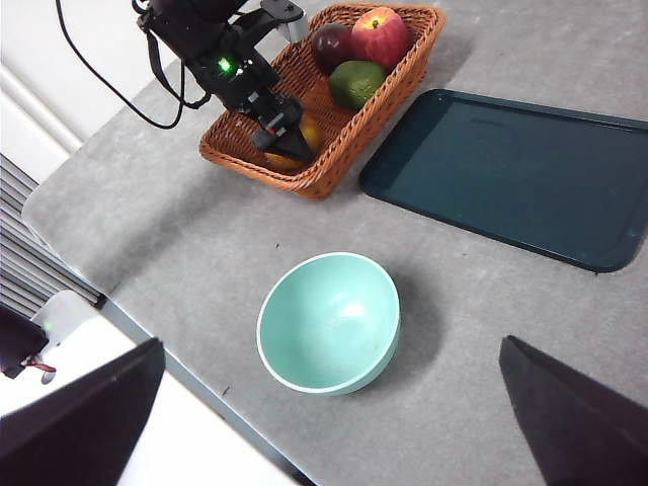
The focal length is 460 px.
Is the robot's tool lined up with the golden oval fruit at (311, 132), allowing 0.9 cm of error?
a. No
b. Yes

a

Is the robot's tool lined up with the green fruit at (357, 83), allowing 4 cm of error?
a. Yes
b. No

b

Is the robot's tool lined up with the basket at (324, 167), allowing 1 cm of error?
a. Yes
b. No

b

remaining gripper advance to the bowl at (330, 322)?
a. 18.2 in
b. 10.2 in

b

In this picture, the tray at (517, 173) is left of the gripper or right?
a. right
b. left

a

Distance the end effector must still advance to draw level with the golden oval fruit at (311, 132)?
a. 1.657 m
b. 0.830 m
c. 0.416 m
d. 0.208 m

c

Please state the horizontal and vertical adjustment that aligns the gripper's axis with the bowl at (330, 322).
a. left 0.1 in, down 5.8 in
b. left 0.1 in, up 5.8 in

a

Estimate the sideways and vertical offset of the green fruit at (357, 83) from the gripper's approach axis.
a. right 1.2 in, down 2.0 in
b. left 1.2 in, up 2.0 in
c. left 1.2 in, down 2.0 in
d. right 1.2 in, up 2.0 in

d

